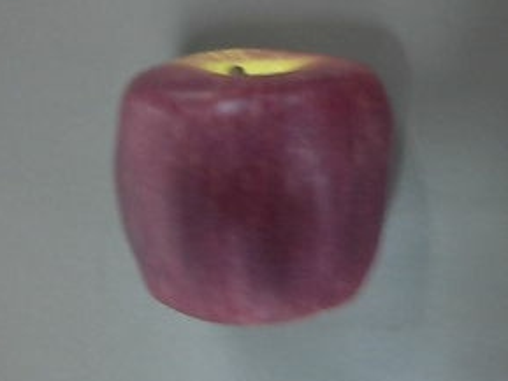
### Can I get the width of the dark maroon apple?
8.2 cm

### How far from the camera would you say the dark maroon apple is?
22.9 cm

